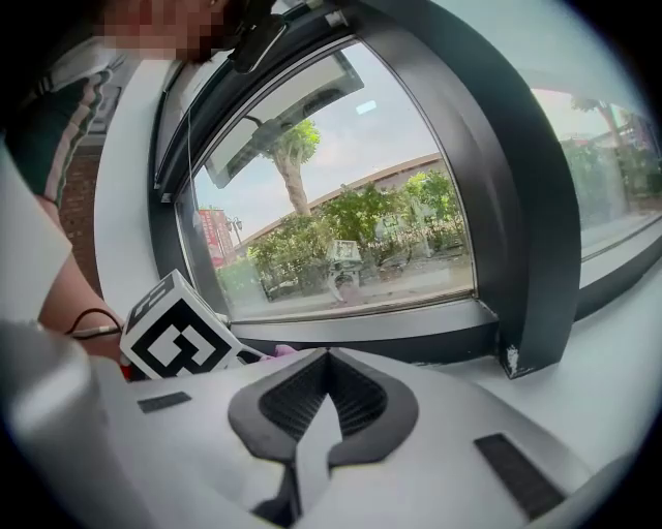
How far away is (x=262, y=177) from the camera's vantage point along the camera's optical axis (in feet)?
1.07

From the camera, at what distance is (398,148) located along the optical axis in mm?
202

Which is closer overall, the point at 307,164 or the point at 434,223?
the point at 434,223

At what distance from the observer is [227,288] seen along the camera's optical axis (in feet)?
1.53

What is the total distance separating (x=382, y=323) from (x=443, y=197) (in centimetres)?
20.8

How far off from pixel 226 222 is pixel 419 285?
1.696ft

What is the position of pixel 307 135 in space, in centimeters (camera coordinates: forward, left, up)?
(25.8, 4.8, 27.3)

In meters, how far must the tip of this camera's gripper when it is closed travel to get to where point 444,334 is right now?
0.14

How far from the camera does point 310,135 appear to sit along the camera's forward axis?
0.26 metres

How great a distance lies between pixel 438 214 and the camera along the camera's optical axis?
0.20 metres

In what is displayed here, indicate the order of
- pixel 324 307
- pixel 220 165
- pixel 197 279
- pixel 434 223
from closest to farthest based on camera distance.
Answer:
pixel 434 223 < pixel 324 307 < pixel 220 165 < pixel 197 279

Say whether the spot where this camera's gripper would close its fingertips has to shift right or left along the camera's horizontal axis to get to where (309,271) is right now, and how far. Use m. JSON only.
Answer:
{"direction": "left", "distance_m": 0.037}

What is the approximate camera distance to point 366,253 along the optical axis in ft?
0.85

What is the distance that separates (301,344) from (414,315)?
0.18m

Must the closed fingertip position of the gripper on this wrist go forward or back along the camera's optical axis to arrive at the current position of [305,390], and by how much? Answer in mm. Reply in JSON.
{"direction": "back", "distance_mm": 30}

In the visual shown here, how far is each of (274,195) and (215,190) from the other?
27.4 centimetres

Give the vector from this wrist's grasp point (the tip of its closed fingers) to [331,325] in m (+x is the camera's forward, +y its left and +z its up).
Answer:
(0.155, -0.007, -0.043)

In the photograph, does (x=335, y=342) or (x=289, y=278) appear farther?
(x=289, y=278)

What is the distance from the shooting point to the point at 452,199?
0.18 meters

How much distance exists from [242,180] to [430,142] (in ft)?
1.41

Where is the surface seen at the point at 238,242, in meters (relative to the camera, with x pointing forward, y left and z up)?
(0.396, 0.259, 0.078)

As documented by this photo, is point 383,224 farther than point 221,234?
No

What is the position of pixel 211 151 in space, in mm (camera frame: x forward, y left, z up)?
(360, 388, 386)

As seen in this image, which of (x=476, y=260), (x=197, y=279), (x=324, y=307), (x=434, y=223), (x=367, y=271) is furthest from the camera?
(x=197, y=279)

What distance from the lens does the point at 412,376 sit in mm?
62

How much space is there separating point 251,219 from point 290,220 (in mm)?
126

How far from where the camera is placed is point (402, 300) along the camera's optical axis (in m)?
0.25
